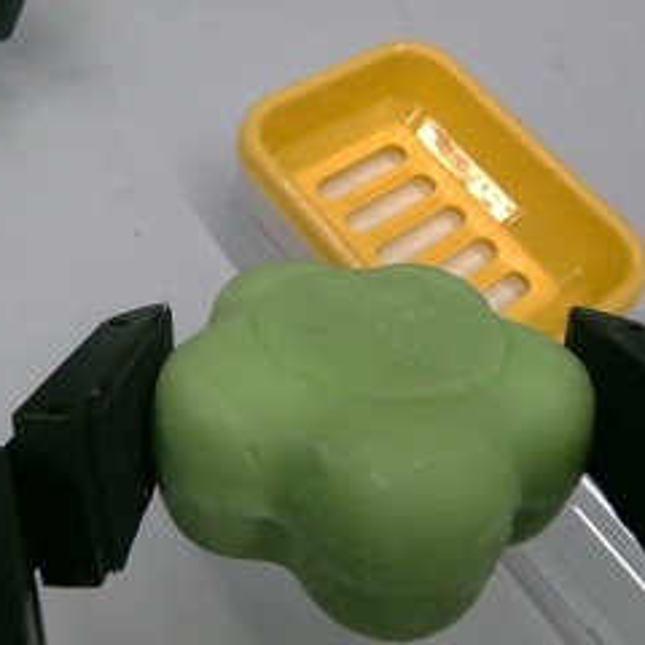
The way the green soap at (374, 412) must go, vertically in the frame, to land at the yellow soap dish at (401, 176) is up.
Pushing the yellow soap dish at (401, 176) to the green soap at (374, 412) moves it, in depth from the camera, closer
